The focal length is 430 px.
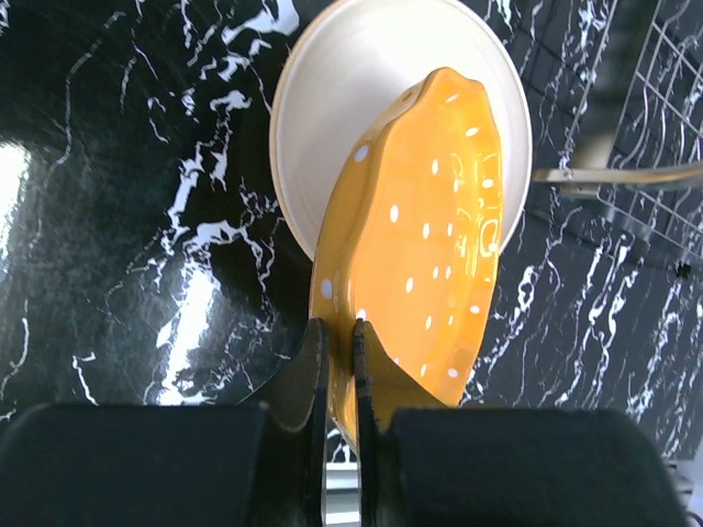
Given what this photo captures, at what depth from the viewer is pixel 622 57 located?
310 mm

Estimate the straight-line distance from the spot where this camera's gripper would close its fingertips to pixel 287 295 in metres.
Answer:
0.146

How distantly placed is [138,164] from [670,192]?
565 mm

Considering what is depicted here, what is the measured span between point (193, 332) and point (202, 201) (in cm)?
8.0

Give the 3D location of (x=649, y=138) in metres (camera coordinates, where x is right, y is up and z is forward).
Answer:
(0.323, 0.140, 0.461)

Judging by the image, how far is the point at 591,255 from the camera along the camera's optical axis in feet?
1.483

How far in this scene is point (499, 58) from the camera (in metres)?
0.282

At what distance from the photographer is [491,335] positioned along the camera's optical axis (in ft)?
1.307

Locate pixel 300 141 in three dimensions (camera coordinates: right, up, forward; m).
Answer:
(-0.029, 0.071, 0.239)

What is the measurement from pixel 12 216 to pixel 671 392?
78.3 centimetres

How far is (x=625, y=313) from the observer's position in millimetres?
510

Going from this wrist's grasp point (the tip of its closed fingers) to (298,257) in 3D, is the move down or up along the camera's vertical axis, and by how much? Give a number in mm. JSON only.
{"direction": "up", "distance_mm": 26}

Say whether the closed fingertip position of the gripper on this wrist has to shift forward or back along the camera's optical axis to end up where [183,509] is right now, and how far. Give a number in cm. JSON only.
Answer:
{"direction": "back", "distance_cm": 11.6}

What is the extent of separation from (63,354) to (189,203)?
10.6 centimetres

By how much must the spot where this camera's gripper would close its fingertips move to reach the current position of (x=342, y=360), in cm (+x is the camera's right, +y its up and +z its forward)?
(-0.2, -1.0, -1.4)

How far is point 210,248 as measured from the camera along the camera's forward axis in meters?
0.258

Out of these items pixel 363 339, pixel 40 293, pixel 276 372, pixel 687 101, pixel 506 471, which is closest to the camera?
pixel 506 471

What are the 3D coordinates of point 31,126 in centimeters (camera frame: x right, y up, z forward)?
(-15.5, 6.8, 20.4)

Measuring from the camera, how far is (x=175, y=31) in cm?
22.5

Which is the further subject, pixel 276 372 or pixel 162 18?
pixel 162 18

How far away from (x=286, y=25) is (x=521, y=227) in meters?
0.260

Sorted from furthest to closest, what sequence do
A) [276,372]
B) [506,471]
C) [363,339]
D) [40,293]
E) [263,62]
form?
[263,62] > [40,293] > [363,339] > [276,372] > [506,471]

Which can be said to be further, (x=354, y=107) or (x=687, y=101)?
(x=687, y=101)

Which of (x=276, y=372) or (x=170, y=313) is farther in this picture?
(x=170, y=313)

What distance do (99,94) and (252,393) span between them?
0.207m

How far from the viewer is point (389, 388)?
88mm

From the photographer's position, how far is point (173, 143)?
0.774 feet
